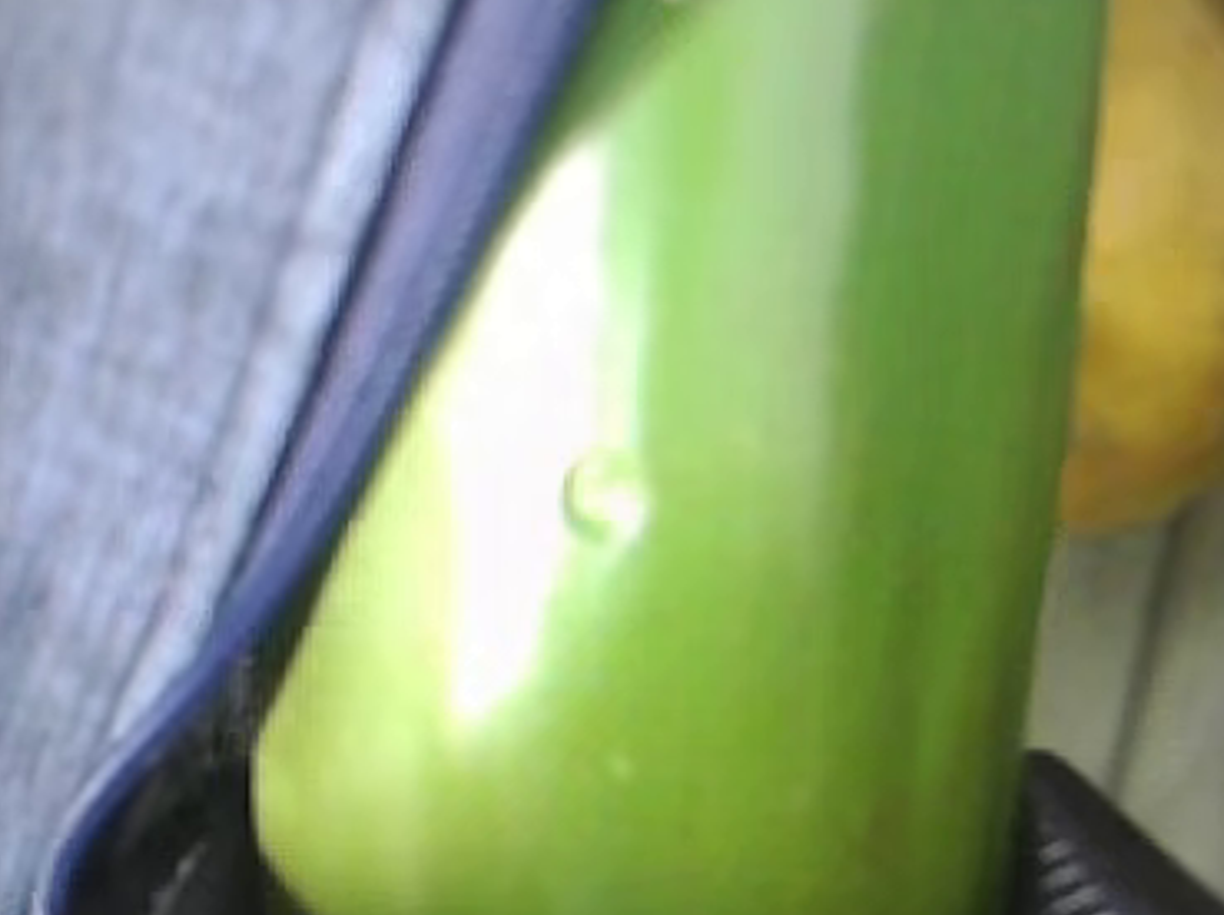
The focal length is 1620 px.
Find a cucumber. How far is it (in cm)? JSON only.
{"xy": [641, 757], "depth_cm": 8.5}
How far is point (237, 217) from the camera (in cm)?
7.9
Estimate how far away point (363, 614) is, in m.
0.087
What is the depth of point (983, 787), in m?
0.095
